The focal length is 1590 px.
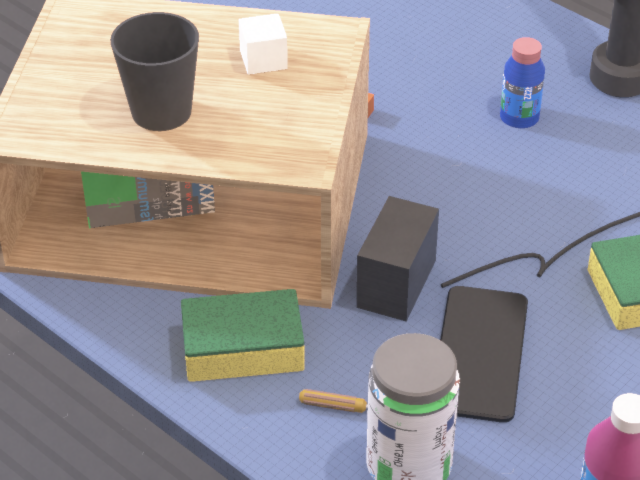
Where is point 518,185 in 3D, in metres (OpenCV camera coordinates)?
(0.208, -0.057, 1.666)

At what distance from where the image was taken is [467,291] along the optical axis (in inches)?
60.77

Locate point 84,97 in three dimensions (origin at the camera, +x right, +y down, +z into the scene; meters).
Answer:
(-0.226, -0.137, 1.527)

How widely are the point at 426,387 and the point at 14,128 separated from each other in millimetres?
481

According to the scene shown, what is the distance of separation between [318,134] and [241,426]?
28.0cm

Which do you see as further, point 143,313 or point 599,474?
point 143,313

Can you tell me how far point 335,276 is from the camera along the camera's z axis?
1.550m

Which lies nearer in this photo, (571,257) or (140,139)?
(140,139)

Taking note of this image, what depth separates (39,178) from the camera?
1.652 metres

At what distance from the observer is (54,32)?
1602 millimetres

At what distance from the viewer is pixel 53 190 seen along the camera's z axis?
5.410 feet

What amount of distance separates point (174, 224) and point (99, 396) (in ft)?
3.753

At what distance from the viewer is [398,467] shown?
4.420 feet

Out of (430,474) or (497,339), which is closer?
(430,474)

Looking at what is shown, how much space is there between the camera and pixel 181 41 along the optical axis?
1.486 metres

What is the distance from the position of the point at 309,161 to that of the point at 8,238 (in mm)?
325

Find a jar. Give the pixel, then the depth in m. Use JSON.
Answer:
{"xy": [412, 409], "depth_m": 1.295}

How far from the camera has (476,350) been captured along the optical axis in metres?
1.488
